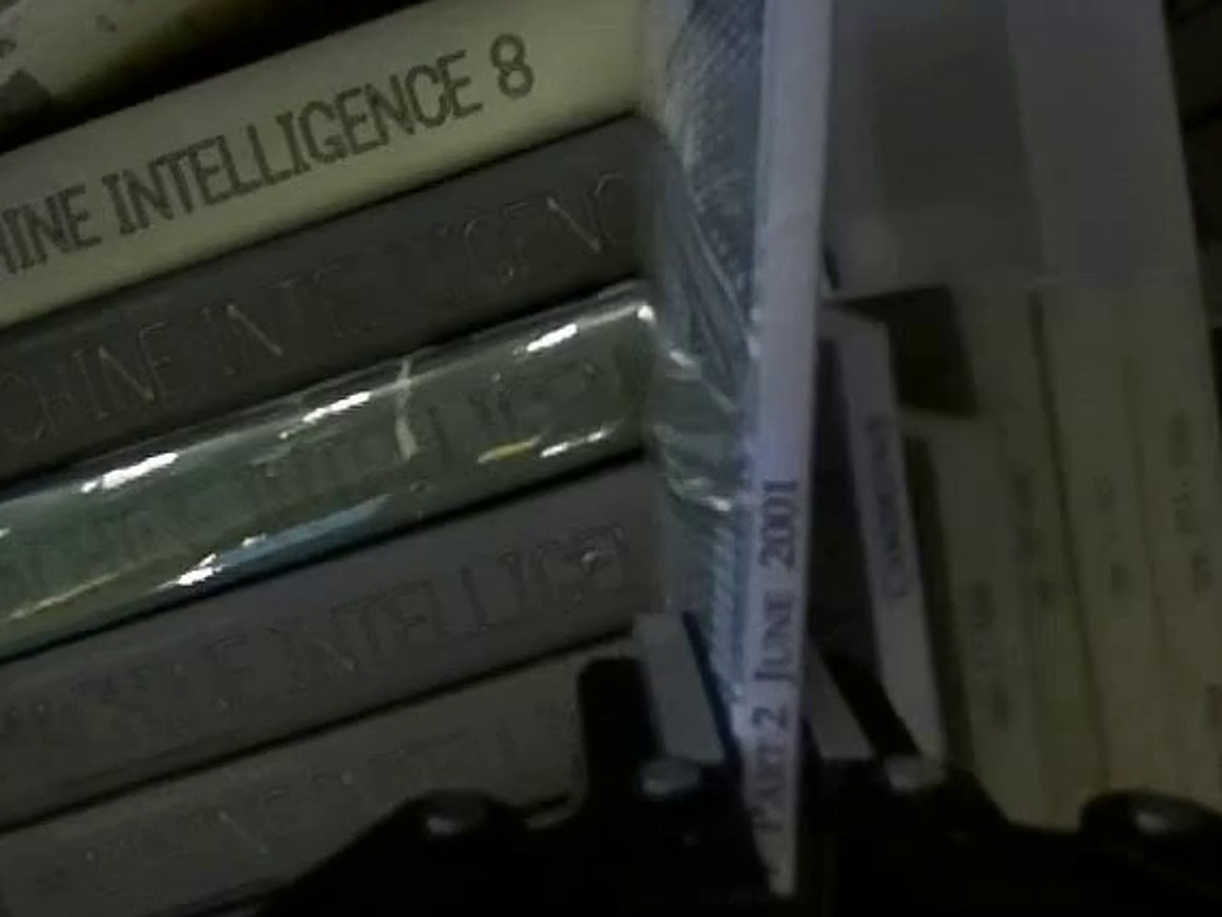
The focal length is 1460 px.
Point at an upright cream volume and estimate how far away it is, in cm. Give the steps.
Location: (225, 180)
Edge pixels: (215, 78), (270, 235)
Apparent span = √((270 − 215)² + (235 − 78)²) = 166 px
True span ≈ 4.1 cm
Distance = focal length × true span / apparent span = 1460 × 4.1 / 166 = 36.1 cm
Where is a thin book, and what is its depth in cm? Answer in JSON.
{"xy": [795, 308], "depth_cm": 12.9}
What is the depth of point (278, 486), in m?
0.373
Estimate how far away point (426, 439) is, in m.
0.369
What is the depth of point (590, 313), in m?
0.364
